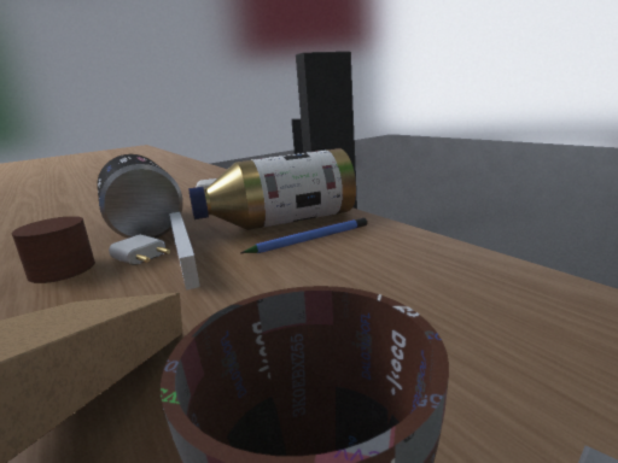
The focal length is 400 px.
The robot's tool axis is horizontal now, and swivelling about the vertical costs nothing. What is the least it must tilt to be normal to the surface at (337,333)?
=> Roughly 6 deg
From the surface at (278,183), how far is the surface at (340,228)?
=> Roughly 2.8 inches
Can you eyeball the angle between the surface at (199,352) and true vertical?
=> Roughly 3 deg
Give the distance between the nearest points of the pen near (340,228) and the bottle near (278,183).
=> Roughly 1.0 inches
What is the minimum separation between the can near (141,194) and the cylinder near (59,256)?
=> Roughly 0.9 inches
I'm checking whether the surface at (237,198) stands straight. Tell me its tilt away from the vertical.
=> Roughly 9 deg
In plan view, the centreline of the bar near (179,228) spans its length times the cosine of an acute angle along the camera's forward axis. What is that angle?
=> Roughly 20 deg
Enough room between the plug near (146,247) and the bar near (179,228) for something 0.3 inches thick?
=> Nope
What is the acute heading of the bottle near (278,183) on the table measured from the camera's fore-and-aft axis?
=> Roughly 72 deg
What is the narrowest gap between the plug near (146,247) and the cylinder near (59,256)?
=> Roughly 0.5 inches
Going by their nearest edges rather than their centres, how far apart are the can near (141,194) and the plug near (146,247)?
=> Roughly 0.6 inches
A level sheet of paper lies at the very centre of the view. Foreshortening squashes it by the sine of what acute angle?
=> Roughly 19 deg
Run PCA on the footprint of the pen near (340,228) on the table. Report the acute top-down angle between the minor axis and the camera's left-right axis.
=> Roughly 64 deg
